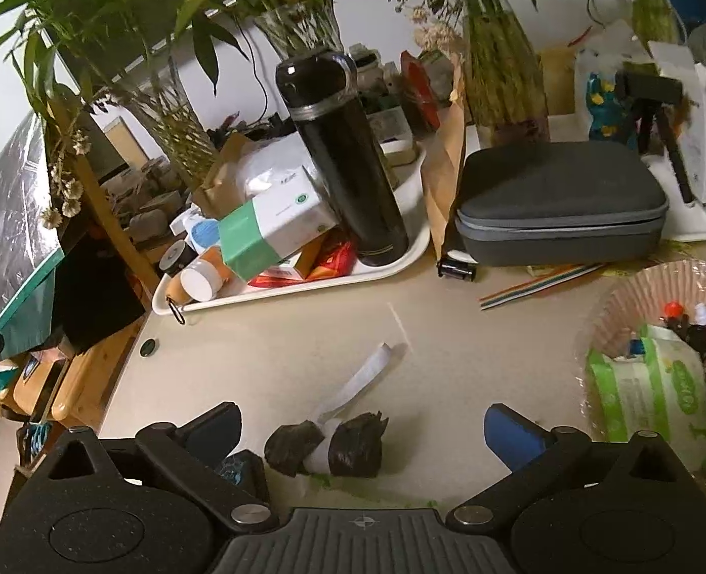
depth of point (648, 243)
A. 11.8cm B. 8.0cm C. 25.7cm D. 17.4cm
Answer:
C. 25.7cm
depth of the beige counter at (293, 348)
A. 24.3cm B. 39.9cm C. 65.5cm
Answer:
B. 39.9cm
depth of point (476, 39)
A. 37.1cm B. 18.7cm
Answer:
A. 37.1cm
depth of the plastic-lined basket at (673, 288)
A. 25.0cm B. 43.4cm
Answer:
A. 25.0cm
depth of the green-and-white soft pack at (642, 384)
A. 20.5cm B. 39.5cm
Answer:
A. 20.5cm
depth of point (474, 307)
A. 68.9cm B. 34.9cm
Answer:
B. 34.9cm
